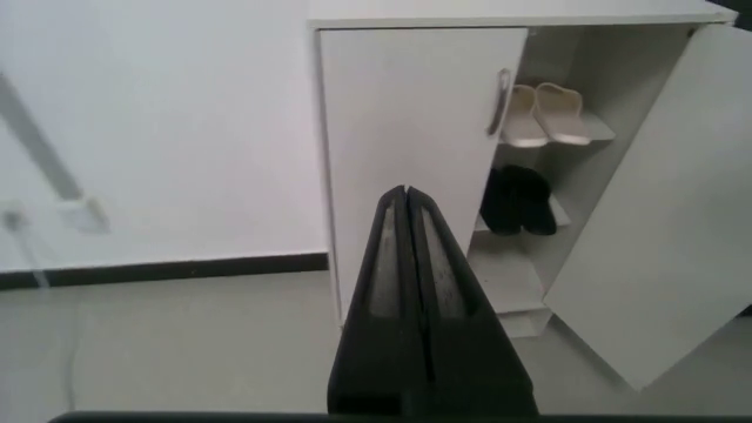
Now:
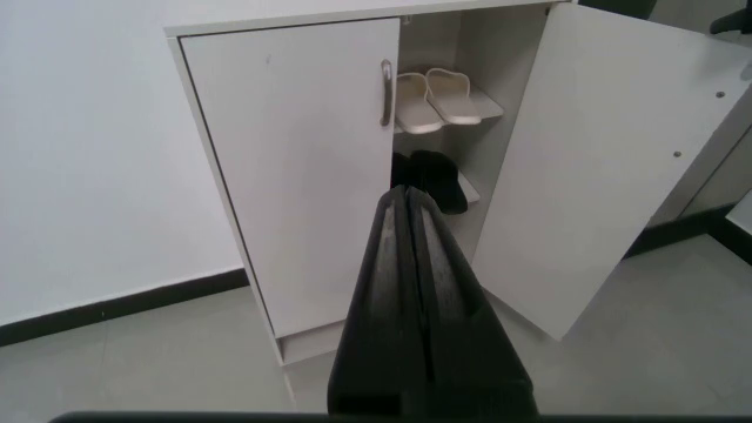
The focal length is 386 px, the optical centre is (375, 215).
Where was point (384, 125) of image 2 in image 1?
[490, 133]
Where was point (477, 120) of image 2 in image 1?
[586, 141]
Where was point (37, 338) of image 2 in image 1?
[139, 283]
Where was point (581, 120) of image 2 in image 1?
[711, 154]
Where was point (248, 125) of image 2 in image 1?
[361, 118]
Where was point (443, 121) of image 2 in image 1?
[548, 138]
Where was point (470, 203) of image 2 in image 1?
[559, 227]
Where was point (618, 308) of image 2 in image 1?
[715, 372]
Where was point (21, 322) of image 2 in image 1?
[131, 266]
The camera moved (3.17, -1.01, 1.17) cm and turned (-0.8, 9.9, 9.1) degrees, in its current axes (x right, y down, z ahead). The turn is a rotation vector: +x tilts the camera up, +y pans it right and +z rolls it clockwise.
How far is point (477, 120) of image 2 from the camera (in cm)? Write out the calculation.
In image 1: (586, 141)
Lens distortion: small
With the camera's turn undone = (586, 141) rotated by (0.8, -9.9, -9.1) degrees = (494, 116)
Shift in x = 494 - 477 = 17 px
Pixels from centre = 494 - 375 = 119 px
Depth = (focal length * move right - pixels from centre * move ahead) / shift = (386 * 3.17 - 119 * 1.17) / 17 = (1223.62 - 139.23) / 17 = 1084.39 / 17 = 63.8 cm
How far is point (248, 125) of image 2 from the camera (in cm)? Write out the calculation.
In image 1: (361, 118)
Lens distortion: small
With the camera's turn undone = (361, 118) rotated by (0.8, -9.9, -9.1) degrees = (277, 119)
Shift in x = 277 - 248 = 29 px
Pixels from centre = 277 - 375 = -98 px
Depth = (focal length * move right - pixels from centre * move ahead) / shift = (386 * 3.17 - (-98) * 1.17) / 29 = (1223.62 - (-114.66)) / 29 = 1338.28 / 29 = 46.1 cm
